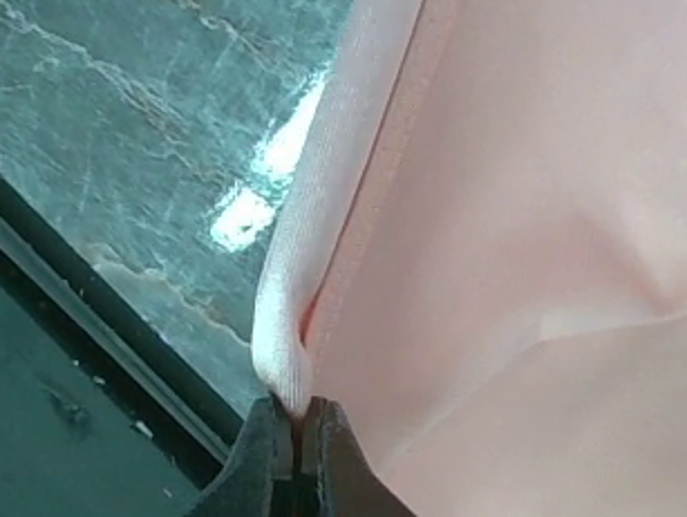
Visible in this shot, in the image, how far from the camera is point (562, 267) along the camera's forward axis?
0.577 feet

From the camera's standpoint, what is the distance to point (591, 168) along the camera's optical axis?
0.566 ft

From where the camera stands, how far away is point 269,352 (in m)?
0.139

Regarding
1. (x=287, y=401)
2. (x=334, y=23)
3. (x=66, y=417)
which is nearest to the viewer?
(x=287, y=401)

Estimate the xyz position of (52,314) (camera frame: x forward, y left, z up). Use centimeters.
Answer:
(23.1, 7.8, -1.5)

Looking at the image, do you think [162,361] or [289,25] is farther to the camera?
[162,361]

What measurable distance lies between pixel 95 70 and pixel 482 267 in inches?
4.16

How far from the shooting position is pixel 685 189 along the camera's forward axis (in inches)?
6.61

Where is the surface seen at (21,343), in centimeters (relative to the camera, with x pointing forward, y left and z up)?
(23.5, 8.8, -2.3)

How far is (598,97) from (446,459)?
7.9 cm

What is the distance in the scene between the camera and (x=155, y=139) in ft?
0.685

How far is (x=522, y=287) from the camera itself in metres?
0.177

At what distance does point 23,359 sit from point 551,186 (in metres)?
0.148

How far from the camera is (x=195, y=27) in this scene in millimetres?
200

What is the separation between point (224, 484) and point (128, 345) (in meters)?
0.130

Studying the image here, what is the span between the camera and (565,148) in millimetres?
173

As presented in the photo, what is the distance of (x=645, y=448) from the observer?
17.9cm

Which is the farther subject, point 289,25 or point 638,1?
point 289,25

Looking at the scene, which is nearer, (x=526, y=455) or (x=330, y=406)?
(x=330, y=406)

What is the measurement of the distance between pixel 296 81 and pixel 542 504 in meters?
0.106

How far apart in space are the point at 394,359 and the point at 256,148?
0.062 meters

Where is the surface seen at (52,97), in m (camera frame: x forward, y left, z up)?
(0.216, 0.072, 0.040)

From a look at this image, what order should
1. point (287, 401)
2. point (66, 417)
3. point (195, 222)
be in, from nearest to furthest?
point (287, 401) → point (195, 222) → point (66, 417)
